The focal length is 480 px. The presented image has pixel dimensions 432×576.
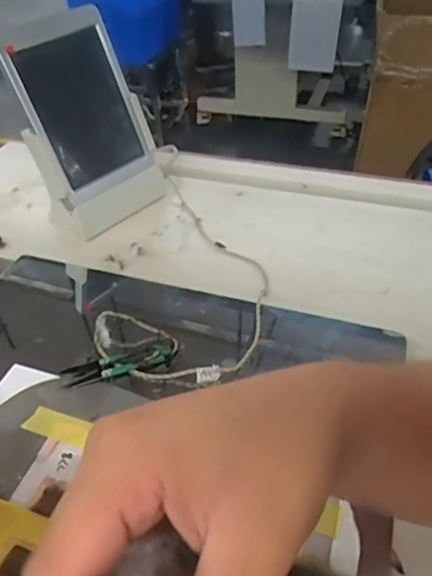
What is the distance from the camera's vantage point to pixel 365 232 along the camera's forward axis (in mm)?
624

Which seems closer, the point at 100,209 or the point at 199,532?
the point at 199,532

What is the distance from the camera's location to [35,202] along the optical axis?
2.345ft

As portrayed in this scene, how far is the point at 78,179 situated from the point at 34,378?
0.903ft

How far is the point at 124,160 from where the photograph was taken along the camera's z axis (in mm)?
666

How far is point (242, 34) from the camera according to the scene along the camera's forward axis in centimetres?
237.5

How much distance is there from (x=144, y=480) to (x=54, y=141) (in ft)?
1.731

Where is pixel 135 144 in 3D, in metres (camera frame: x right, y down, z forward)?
(-0.113, -0.200, 0.674)

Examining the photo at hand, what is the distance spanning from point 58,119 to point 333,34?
2.029m

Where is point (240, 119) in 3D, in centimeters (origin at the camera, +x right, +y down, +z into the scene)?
(13.8, -96.5, 280.6)

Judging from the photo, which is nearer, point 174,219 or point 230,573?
point 230,573

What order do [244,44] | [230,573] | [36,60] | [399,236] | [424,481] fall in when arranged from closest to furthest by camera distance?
[230,573] < [424,481] < [36,60] < [399,236] < [244,44]

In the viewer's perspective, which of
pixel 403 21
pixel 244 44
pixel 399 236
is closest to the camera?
pixel 399 236

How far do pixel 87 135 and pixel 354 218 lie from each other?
367 millimetres

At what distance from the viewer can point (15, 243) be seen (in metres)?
0.649

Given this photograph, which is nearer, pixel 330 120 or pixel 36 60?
pixel 36 60

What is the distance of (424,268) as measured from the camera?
1.894ft

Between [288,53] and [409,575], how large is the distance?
2.382m

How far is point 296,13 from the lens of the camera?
2124mm

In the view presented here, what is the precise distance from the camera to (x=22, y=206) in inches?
28.02

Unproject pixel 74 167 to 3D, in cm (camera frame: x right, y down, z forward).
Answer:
(-17.9, -15.2, 60.9)

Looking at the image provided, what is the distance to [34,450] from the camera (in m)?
0.399

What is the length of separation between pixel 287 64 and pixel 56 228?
199.8 cm
